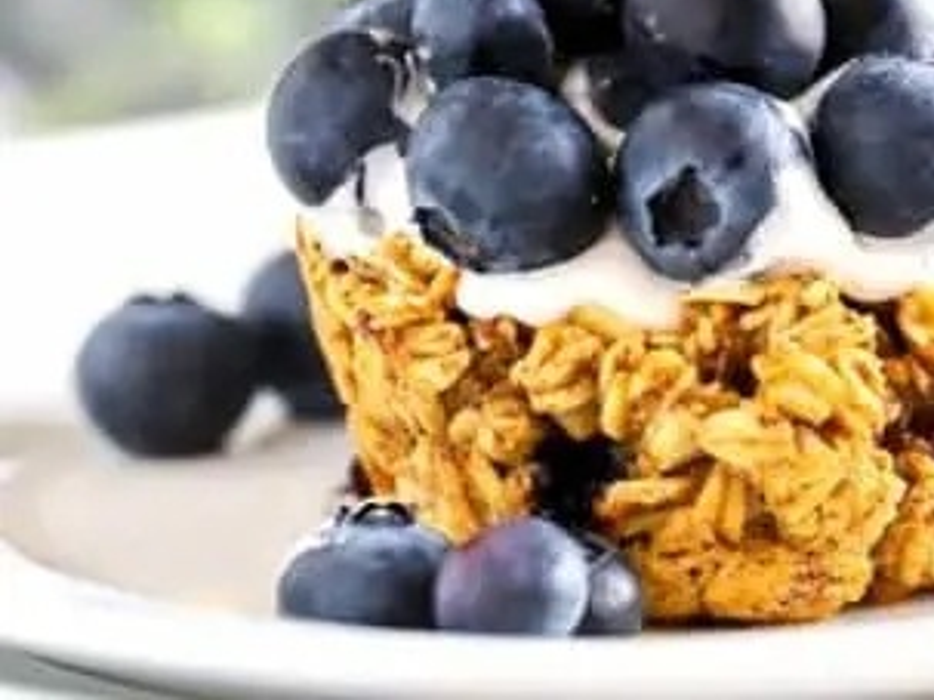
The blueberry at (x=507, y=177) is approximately 0.6 inches in width.
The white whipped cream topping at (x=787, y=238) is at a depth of 21.1 inches.
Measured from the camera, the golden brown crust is 21.2 inches away.
